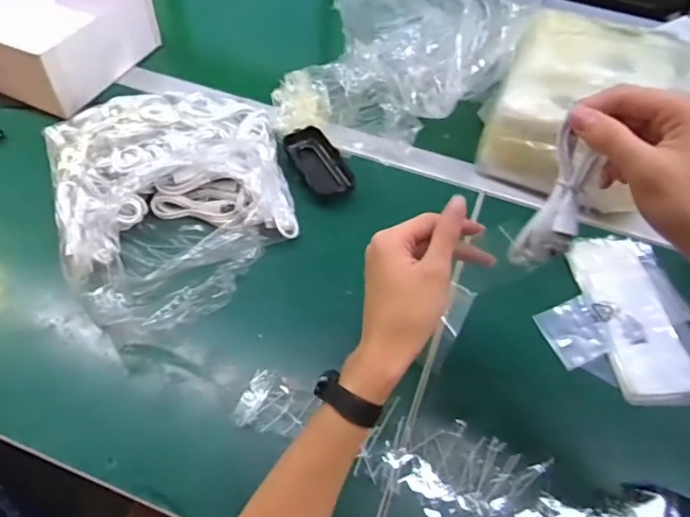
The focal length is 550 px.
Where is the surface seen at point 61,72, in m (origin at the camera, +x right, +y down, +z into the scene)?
(-0.336, -0.221, 0.646)

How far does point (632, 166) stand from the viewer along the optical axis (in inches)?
12.75

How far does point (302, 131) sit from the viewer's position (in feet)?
2.23

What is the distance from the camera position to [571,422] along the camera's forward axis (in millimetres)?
500

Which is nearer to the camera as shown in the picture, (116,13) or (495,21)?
(495,21)

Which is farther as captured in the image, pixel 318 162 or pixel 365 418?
pixel 318 162

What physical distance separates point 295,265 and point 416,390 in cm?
20.8

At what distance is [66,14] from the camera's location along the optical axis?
0.69m

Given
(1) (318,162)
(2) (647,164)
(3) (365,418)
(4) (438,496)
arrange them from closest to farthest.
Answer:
(2) (647,164) < (3) (365,418) < (4) (438,496) < (1) (318,162)

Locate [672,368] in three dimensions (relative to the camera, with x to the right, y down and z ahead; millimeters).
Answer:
(310, 104, 524)

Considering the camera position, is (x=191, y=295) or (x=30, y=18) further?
(x=30, y=18)

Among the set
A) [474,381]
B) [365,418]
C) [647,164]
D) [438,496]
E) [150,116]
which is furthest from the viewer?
[150,116]

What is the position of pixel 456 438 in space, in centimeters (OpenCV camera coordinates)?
(9.7, 15.7, 47.9)

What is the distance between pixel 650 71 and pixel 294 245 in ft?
1.45

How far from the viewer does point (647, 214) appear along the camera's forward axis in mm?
330

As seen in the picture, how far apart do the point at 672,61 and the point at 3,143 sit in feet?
2.65

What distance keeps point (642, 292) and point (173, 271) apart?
1.577 ft

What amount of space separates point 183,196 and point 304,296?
0.18 metres

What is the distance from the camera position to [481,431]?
1.586ft

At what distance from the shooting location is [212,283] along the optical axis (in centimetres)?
54.9

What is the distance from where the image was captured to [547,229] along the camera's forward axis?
0.35 meters

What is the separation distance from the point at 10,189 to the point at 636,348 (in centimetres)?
74.0

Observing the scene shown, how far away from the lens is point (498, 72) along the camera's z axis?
673 millimetres
